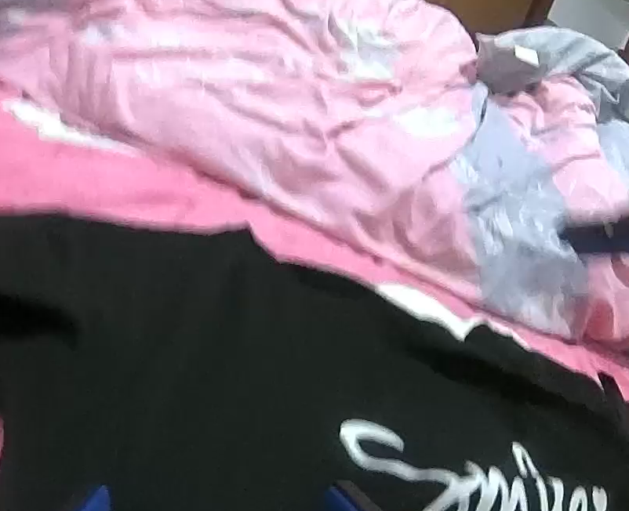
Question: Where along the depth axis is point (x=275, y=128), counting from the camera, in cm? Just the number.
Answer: 55.2

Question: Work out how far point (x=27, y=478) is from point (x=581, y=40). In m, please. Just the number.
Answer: 0.940

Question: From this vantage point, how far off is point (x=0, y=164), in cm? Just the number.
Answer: 36.0

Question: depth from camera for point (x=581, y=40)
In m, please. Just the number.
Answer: 0.814

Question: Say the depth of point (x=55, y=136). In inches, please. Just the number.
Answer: 18.3

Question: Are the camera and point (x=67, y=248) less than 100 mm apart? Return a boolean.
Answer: False

